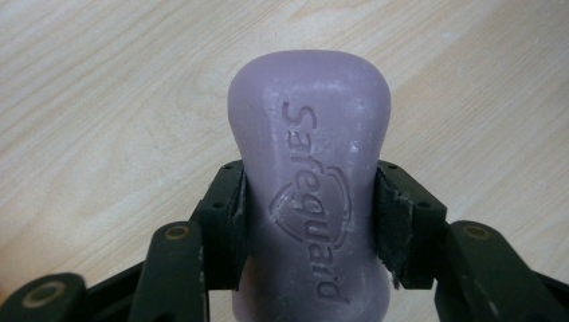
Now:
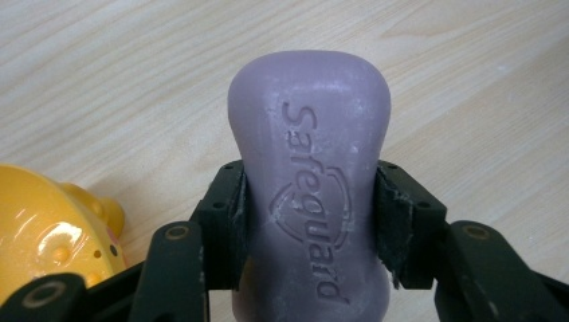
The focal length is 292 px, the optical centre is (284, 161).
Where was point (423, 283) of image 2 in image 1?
on the gripper
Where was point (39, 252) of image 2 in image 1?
out of view
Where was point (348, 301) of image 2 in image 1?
moved
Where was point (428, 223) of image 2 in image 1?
on the gripper
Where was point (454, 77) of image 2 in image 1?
[390, 54]
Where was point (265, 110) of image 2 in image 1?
moved
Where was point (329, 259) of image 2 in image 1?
moved
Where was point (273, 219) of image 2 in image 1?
moved
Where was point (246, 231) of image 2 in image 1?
on the gripper
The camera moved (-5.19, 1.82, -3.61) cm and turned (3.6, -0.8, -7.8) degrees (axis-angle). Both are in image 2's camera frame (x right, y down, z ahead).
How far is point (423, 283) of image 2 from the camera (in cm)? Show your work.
Match in image 1: it moves with the camera, so can't triangulate
Depth: about 7.4 cm
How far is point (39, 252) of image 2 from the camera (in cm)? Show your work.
Match in image 1: out of view, so can't triangulate
Depth: about 14.8 cm
